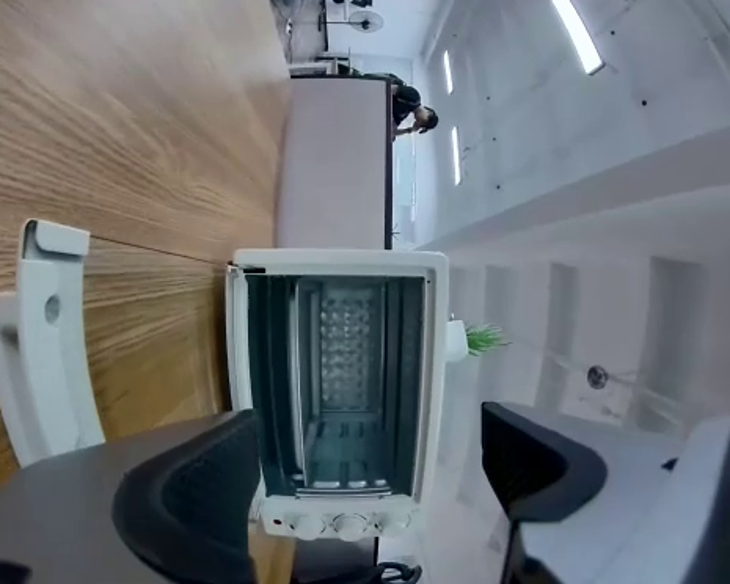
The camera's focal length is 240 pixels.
What's farther from the viewpoint: the spot at pixel (288,83) or the spot at pixel (492,380)?
The spot at pixel (492,380).

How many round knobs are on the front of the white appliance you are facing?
There are three round knobs on its front.

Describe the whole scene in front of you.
The view is turned on its side and shows a white toaster oven on a wooden table, between your two dark gripper fingers. A small green plant in a white pot sits on top of the oven. Behind it are a pale partition, a person with dark hair, and a white ceiling with bright strip lights.

I want to know how far the spot at pixel (413,454) is from the camera. A rough figure will do. Spell it out.
Twenty-six centimetres.

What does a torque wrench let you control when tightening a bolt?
How much turning force is applied

How much more distant from the viewpoint is the spot at pixel (567,368) than the oven at (336,379)? A rough figure will do. Spell it out.
One hundred seventy-seven centimetres.

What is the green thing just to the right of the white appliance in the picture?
It is a small green plant, possibly artificial, in a white pot.

